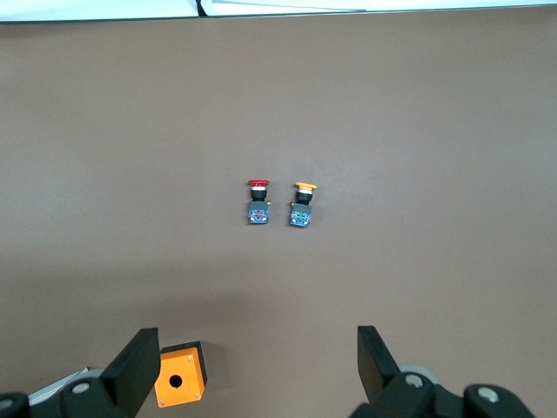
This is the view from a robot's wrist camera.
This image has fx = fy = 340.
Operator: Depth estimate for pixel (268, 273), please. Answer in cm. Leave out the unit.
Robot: 62.2
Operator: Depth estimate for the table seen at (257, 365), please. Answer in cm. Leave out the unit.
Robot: 62.0
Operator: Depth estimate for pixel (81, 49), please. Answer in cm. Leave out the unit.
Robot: 61.4
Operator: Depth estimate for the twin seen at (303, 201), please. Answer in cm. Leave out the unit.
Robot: 60.2
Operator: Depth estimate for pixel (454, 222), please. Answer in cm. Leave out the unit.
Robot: 63.2
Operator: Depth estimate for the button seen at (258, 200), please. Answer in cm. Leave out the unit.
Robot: 60.4
